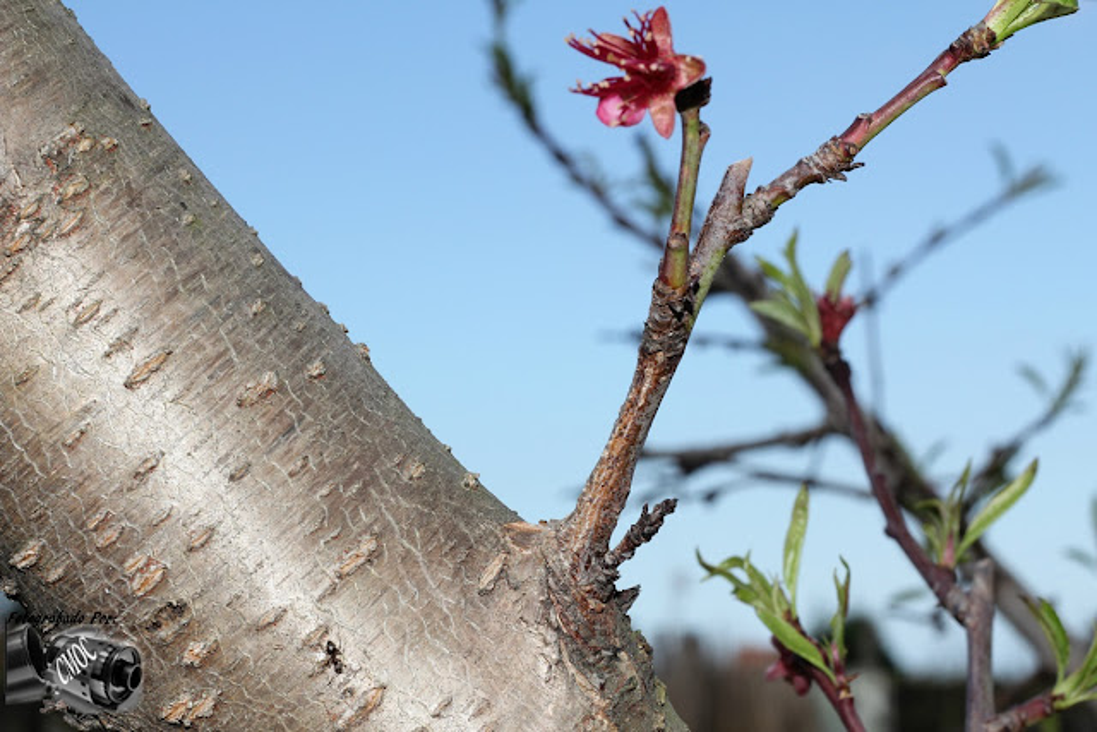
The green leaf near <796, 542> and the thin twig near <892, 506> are 2.9 centimetres apart.
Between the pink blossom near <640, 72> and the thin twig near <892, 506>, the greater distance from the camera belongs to the thin twig.
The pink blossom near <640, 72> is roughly 2.5 centimetres across.
